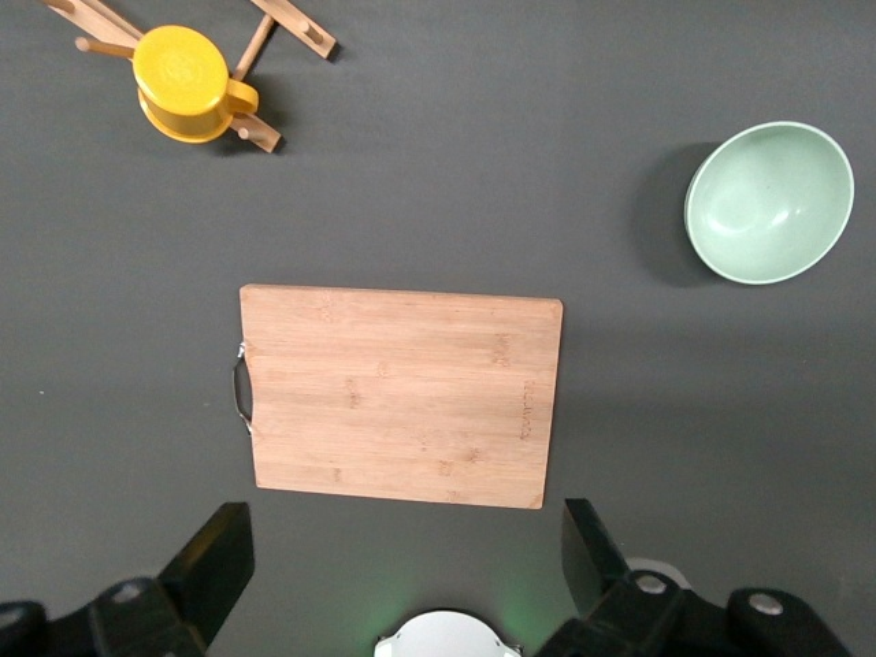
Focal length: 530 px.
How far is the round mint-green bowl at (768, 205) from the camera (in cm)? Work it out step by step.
Physical span ≈ 13.1 cm
Edge pixels: (717, 149), (823, 255)
Span in the image = √((823 − 717)² + (255 − 149)²) = 150 px
Distance = focal length × physical span / span in the image = 530 × 13.1 / 150 = 46.3 cm
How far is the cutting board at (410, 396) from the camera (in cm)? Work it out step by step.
Physical span ≈ 32.2 cm
Edge pixels: (252, 388), (552, 404)
Span in the image = √((552 − 252)² + (404 − 388)²) = 300 px
Distance = focal length × physical span / span in the image = 530 × 32.2 / 300 = 56.9 cm
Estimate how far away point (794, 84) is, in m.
0.47
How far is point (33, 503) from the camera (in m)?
0.66
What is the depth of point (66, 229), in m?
0.56
